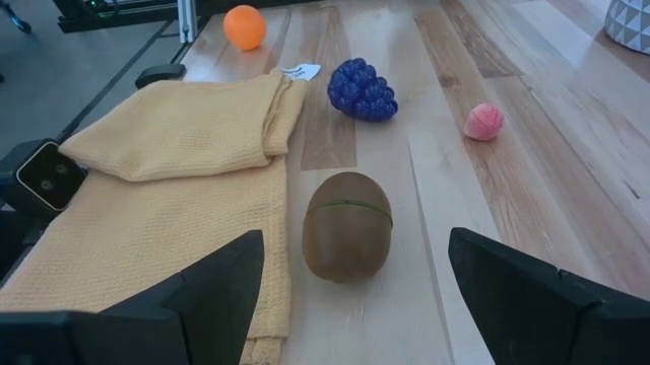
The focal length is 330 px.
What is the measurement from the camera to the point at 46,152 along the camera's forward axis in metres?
0.246

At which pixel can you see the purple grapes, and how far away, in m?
(363, 90), 0.276 m

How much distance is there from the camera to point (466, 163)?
0.827 ft

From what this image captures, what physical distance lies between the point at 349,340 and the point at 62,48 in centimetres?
414.6

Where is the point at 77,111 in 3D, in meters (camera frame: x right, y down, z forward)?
(-1.706, -0.510, 2.249)

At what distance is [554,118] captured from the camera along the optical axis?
0.276m

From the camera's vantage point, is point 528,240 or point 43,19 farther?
point 43,19

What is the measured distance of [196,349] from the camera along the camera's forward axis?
0.064 metres

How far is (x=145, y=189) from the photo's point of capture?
265 millimetres

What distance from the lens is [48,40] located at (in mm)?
3353

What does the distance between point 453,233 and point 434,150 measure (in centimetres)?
17.3

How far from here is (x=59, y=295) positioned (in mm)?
205

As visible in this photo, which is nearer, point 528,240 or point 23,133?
point 528,240

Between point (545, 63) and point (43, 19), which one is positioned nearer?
point (545, 63)

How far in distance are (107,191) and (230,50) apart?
27.2 cm

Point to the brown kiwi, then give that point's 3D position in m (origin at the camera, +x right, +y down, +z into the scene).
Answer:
[348, 225], at (0.012, 0.021, 0.173)

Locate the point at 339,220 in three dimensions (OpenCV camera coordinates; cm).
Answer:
(0.7, 1.9, 17.5)

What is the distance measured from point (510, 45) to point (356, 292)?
1.119 feet

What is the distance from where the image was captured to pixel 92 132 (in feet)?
0.918
